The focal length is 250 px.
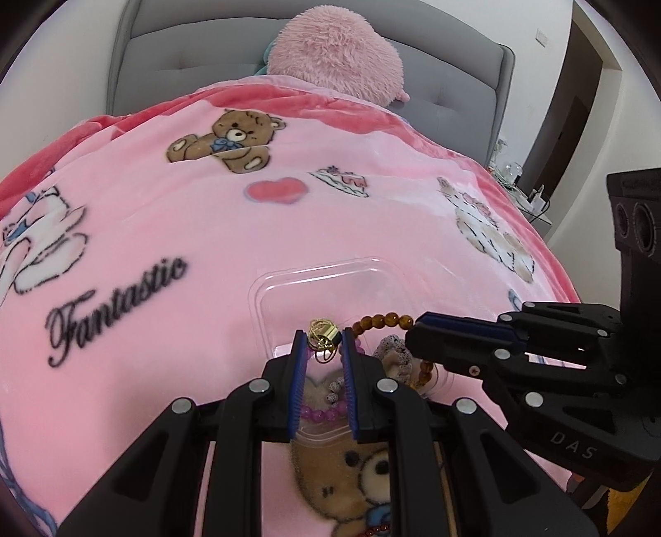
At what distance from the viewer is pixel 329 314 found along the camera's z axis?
214 millimetres

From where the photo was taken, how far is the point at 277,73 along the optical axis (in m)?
0.479

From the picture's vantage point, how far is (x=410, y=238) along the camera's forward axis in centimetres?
30.4

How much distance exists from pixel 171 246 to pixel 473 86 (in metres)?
1.086

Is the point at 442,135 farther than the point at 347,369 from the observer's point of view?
Yes

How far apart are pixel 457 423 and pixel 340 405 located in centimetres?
12.1

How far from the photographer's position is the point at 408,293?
0.246 meters

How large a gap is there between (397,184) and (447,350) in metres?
0.375

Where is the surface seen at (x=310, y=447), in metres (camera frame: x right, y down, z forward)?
(-0.011, 0.112, 0.141)

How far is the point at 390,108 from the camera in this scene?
65.7cm

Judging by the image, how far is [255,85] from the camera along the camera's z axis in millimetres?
433

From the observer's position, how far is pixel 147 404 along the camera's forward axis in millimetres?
126

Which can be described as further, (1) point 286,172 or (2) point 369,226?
(1) point 286,172

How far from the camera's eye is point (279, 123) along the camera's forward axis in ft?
1.400

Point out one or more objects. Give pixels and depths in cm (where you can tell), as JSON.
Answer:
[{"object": "purple bead bracelet", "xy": [320, 412]}, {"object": "grey headboard", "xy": [186, 50]}, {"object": "speckled grey bracelet", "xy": [395, 347]}, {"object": "pink plush cushion", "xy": [335, 54]}, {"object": "small gold charm", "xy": [325, 333], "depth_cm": 12.0}, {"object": "clear plastic tray", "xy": [289, 276]}]

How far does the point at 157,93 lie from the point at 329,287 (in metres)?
0.886

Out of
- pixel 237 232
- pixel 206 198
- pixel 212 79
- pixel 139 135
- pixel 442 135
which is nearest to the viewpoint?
pixel 237 232

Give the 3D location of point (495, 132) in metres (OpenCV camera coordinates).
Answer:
(0.699, -0.603, 0.750)
